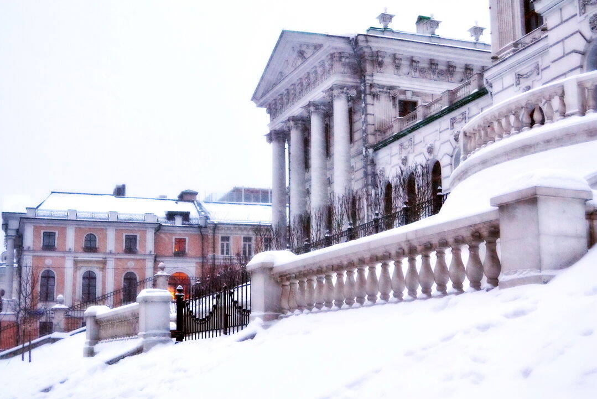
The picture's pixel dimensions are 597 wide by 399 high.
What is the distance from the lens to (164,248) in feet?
217

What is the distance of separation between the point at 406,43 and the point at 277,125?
433 inches

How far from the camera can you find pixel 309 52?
4384 cm

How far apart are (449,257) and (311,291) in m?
2.07

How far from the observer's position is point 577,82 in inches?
478

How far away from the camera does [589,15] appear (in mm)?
19902

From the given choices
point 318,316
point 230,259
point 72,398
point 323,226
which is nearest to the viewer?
point 318,316

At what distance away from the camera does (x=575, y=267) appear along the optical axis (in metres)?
6.52

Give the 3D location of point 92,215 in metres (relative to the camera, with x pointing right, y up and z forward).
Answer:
(-18.02, -1.40, 64.99)

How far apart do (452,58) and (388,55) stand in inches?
177

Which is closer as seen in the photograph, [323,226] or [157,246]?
[323,226]

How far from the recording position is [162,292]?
1669 centimetres

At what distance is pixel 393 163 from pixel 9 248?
133 feet

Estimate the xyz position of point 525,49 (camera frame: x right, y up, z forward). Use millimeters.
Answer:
(7671, 5070, 25137)

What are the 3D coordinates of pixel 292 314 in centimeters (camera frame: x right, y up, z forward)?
(-9, -176, 1144)

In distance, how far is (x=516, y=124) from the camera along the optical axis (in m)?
13.2

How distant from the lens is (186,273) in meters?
65.9

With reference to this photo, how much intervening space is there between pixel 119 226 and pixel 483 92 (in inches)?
1618

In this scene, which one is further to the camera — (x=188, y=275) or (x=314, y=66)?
(x=188, y=275)

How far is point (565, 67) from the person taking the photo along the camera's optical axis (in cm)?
2052

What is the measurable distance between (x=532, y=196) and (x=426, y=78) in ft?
125

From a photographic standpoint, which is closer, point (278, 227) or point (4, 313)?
point (278, 227)

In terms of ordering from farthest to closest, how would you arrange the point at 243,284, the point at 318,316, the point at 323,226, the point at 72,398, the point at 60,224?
the point at 60,224 → the point at 323,226 → the point at 243,284 → the point at 72,398 → the point at 318,316
